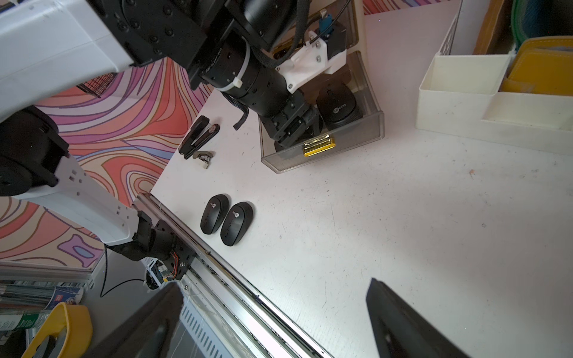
the spot at (114, 234) to the spot at (147, 76) straight line (inches): 19.8
farther item, the spot at (107, 142) vs the spot at (185, 236): spot at (107, 142)
the spot at (213, 120) camera depth (inches): 27.4
the spot at (147, 76) distance to camera (inches): 26.0
distance camera to the spot at (114, 234) (inches): 15.7
dist the spot at (107, 142) to the spot at (213, 120) (inches): 12.9
greater camera distance (the spot at (373, 245), the spot at (403, 53)): spot at (403, 53)
